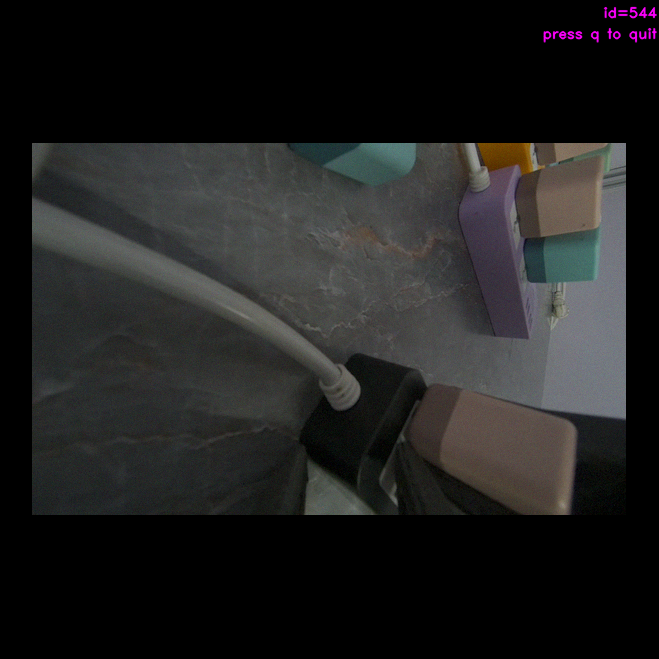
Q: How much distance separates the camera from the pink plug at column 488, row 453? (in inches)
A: 3.0
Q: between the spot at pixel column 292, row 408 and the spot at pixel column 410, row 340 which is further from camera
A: spot at pixel column 410, row 340
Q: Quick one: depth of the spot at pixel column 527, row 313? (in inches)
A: 8.9
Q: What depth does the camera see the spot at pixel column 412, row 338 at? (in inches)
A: 6.1
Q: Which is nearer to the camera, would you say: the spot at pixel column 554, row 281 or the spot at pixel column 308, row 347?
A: spot at pixel column 308, row 347
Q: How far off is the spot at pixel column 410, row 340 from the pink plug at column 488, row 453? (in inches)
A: 3.2
